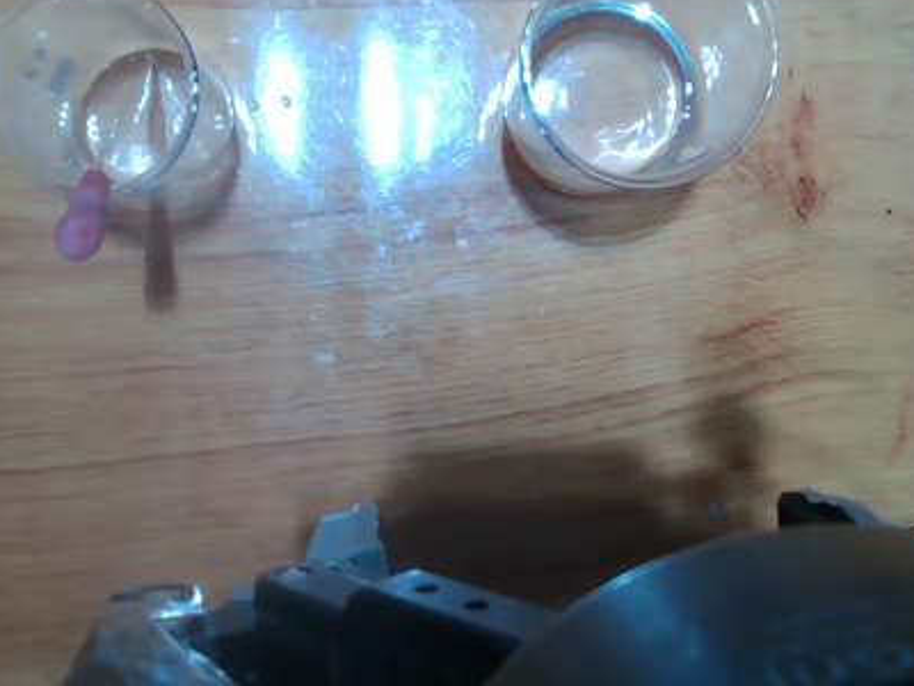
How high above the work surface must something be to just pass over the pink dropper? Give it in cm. Roughly 12.2 cm.
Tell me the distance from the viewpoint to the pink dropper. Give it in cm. Roughly 30.5 cm.
